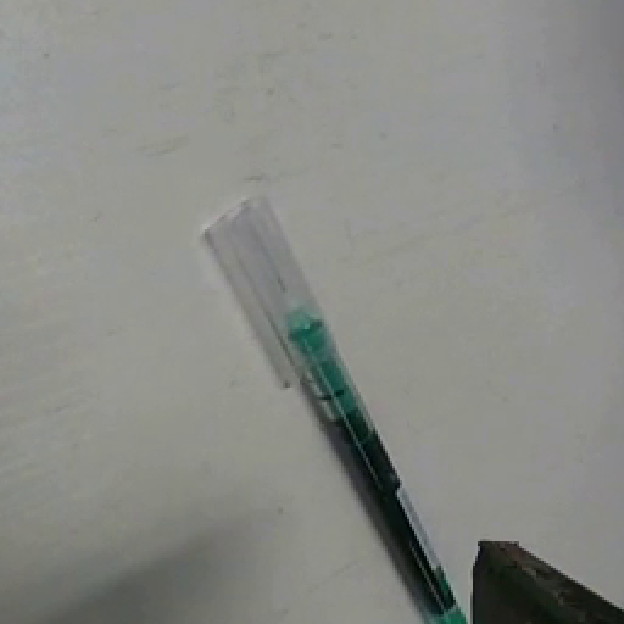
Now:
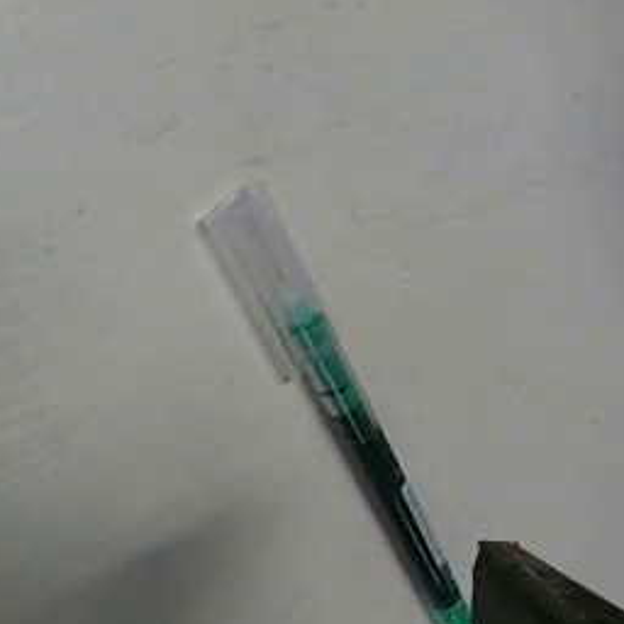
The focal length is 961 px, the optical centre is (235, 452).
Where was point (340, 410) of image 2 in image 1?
[337, 414]
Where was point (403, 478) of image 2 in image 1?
[398, 483]
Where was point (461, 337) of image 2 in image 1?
[452, 351]
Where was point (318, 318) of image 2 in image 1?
[316, 324]
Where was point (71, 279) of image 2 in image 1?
[87, 281]
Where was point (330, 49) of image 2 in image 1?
[326, 77]
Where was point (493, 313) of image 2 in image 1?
[482, 328]
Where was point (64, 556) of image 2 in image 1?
[76, 547]
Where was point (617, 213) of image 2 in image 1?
[598, 238]
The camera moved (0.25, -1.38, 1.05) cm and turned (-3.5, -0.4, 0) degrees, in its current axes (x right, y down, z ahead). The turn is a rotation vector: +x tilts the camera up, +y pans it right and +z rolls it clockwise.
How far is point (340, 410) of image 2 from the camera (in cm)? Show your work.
Match in image 1: (337, 414)
Lens distortion: small
With the camera's turn undone = (337, 414) rotated by (3.5, 0.4, 0) degrees = (344, 355)
Disparity in y = 355 - 410 = -55 px
Pixels from centre = 355 - 452 = -97 px
Depth = (focal length * move down - pixels from centre * move ahead) / disparity = (961 * (-1.38) - (-97) * 1.05) / (-55) = (-1326.18 - (-101.85)) / (-55) = -1224.33 / (-55) = 22.3 cm
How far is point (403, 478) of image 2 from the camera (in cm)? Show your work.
Match in image 1: (398, 483)
Lens distortion: small
With the camera's turn undone = (398, 483) rotated by (3.5, 0.4, 0) degrees = (405, 424)
Disparity in y = 424 - 478 = -54 px
Pixels from centre = 424 - 452 = -28 px
Depth = (focal length * move down - pixels from centre * move ahead) / disparity = (961 * (-1.38) - (-28) * 1.05) / (-54) = (-1326.18 - (-29.4)) / (-54) = -1296.78 / (-54) = 24.0 cm
